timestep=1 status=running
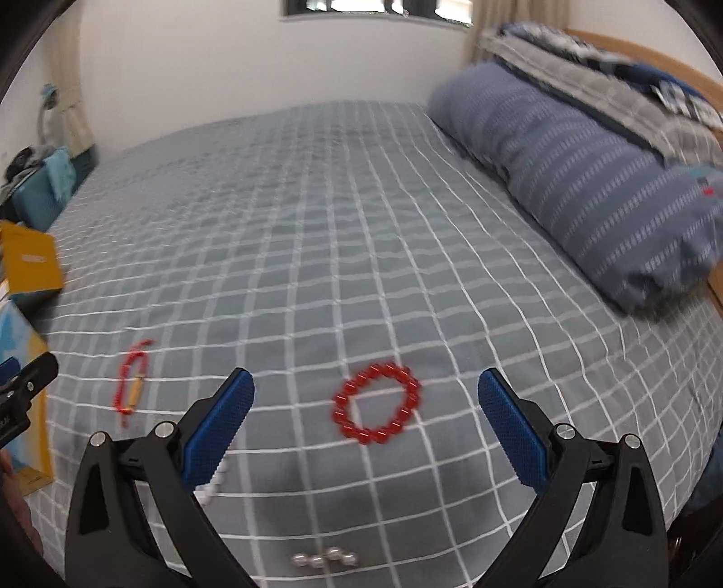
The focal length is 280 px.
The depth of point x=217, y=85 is 0.696 m.
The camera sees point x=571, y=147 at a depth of 0.295 m.
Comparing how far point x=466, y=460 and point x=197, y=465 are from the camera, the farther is point x=466, y=460.
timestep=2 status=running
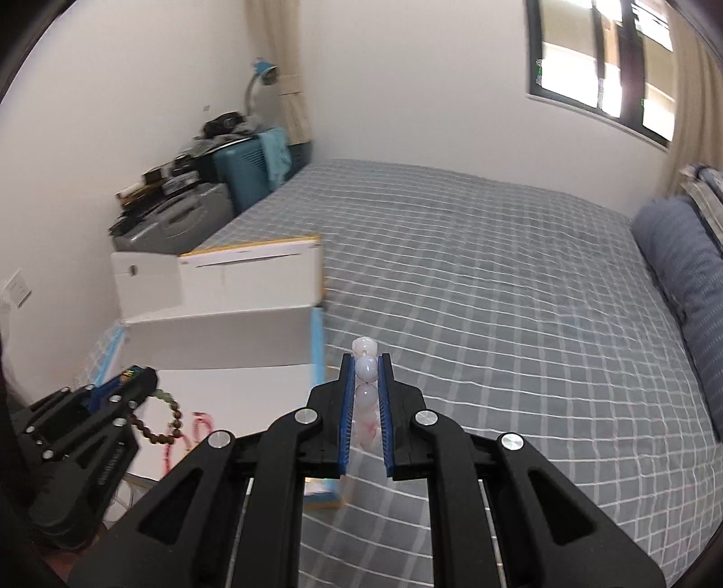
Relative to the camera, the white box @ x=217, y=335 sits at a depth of 0.359 m.
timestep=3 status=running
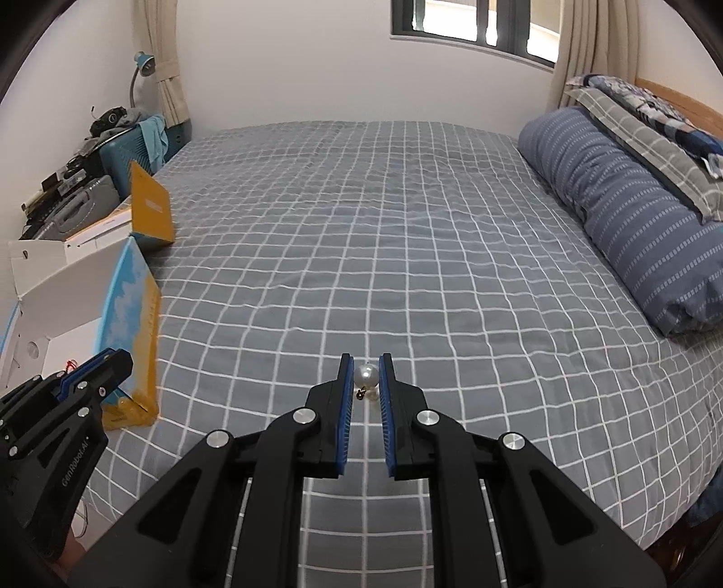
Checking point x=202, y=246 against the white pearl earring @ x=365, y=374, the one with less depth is the white pearl earring @ x=365, y=374.
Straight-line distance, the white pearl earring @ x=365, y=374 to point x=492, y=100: 1.208 m.
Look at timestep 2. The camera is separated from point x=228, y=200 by 0.912 m.
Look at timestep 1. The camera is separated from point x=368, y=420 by 0.210 m.
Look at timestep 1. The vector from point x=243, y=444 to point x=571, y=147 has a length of 0.546 m.
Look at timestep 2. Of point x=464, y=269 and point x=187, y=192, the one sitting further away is point x=187, y=192.
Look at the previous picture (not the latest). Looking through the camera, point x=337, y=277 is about 0.612 m away.
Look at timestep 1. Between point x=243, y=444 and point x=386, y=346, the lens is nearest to point x=243, y=444.
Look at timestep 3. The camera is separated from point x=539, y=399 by 0.255 m.
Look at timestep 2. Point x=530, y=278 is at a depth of 0.592 m.
